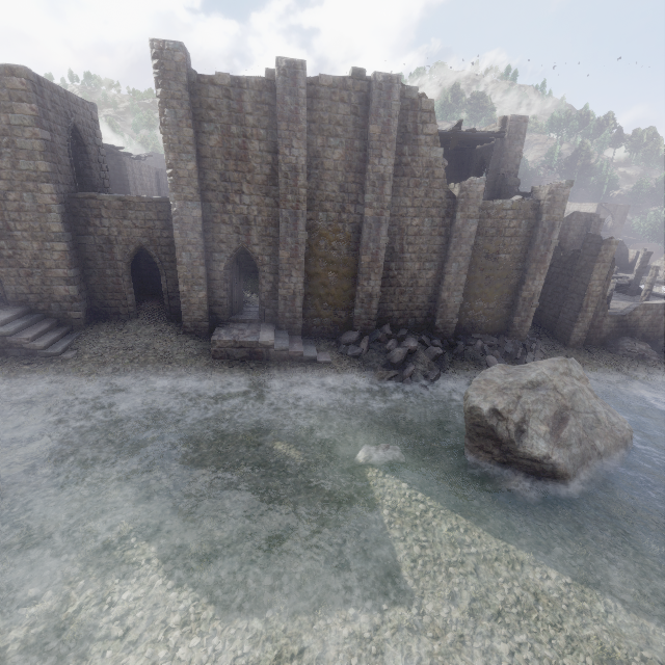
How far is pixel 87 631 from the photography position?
6.88 metres

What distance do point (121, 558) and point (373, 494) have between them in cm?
712

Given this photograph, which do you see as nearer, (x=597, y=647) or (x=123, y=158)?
(x=597, y=647)

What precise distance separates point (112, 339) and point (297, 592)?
14561mm

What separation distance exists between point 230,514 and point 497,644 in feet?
23.6

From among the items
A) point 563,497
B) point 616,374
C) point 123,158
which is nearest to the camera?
point 563,497

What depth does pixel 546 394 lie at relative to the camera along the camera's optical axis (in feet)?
42.3

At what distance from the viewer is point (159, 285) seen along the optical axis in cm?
2089

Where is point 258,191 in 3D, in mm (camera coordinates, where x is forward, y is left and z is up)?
(16125, 3603, 6828)

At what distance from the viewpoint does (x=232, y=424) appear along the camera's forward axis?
1310cm

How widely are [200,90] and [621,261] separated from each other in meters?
54.6

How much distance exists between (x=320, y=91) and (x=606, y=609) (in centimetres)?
2035

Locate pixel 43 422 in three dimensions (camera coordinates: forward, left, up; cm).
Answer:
(1204, 1048, -325)

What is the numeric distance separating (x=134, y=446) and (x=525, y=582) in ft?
41.3

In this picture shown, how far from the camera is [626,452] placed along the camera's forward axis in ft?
46.2

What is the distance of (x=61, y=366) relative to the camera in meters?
14.5

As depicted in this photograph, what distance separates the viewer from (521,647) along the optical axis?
7.36 m

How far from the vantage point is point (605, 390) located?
1905cm

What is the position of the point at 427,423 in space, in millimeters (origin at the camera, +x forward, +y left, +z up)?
(14727, -4211, -4027)

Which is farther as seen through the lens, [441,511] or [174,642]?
[441,511]

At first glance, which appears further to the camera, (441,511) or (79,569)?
(441,511)

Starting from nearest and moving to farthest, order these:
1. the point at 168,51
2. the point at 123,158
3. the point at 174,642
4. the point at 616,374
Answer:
the point at 174,642 < the point at 168,51 < the point at 616,374 < the point at 123,158

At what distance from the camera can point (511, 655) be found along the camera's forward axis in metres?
7.21
